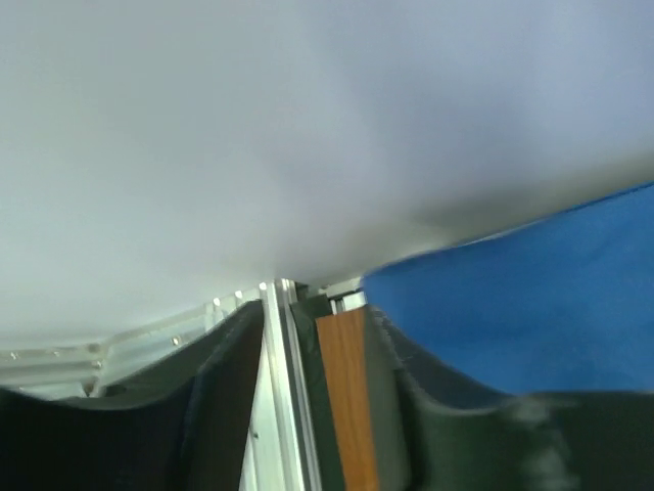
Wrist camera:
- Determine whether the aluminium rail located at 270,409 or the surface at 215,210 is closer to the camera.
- the surface at 215,210
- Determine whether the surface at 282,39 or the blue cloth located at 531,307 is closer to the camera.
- the surface at 282,39
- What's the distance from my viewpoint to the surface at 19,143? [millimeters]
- approx. 118 mm
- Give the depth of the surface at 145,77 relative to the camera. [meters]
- approx. 0.101 m
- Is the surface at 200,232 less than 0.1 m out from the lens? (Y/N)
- N
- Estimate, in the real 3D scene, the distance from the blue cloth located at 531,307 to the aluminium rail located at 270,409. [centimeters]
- approx. 21.2 cm
